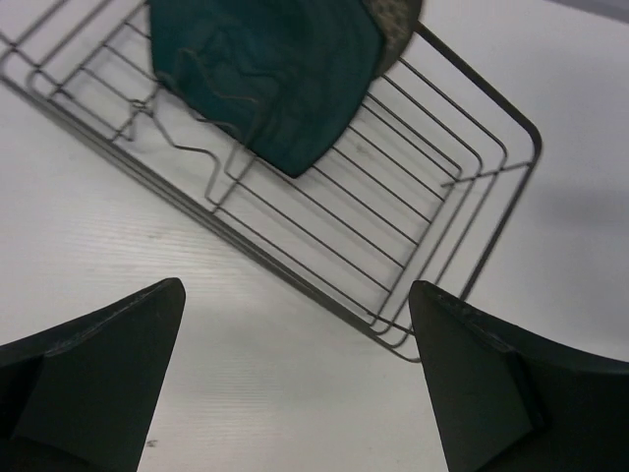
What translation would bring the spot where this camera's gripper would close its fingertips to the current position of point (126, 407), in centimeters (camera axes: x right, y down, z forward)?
(-4.5, 2.9, -4.5)

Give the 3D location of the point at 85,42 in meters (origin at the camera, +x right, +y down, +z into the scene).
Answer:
(-0.213, -0.189, 0.359)

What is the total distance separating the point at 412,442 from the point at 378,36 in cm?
38.6

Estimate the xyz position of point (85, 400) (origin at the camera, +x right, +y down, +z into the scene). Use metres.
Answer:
(-0.051, 0.036, 0.085)

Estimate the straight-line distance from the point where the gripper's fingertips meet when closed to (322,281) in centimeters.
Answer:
24.9

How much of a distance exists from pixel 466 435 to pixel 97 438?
9.1cm

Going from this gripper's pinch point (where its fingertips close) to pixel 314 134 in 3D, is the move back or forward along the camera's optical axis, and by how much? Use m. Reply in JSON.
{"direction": "forward", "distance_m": 0.167}

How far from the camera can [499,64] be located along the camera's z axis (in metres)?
0.487

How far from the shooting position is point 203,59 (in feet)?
1.039

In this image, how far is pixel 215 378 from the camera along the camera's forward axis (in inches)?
14.29

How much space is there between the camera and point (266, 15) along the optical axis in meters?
0.263

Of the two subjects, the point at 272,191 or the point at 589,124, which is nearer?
the point at 272,191

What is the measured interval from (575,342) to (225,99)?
1.620 ft

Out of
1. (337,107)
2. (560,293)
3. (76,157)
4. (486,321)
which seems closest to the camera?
(486,321)

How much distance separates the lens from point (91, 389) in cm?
8.8

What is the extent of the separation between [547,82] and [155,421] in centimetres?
61.2

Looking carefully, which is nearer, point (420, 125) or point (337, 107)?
point (337, 107)

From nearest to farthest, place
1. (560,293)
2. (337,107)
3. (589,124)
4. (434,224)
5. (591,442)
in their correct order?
(591,442)
(337,107)
(434,224)
(560,293)
(589,124)

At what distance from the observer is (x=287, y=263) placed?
38.9cm

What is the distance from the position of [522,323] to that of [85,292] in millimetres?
471

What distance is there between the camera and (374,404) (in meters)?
0.399

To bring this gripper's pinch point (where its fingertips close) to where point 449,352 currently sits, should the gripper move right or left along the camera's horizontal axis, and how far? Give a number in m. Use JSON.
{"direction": "right", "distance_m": 0.045}

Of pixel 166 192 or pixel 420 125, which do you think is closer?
pixel 166 192

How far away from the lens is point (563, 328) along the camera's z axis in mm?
469

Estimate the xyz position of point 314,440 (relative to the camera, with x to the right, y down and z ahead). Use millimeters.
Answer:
(4, 197, 380)

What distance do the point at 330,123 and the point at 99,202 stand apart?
0.225m

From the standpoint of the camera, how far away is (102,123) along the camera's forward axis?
0.358 meters
